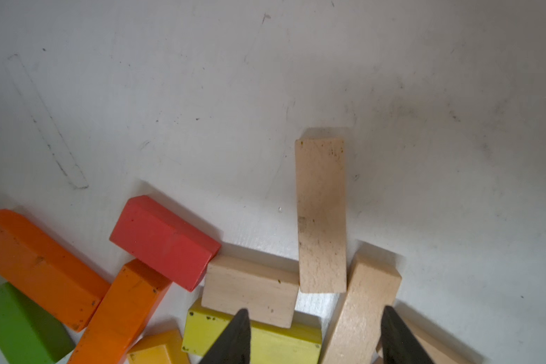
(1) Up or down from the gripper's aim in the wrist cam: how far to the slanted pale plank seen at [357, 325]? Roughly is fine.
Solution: Down by 2 in
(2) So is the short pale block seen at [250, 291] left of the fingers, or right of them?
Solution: Left
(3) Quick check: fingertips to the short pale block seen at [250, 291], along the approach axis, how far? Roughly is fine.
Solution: About 2 in
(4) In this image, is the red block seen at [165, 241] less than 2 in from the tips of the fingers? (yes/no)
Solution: No
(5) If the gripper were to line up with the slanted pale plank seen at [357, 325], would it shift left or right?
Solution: Right
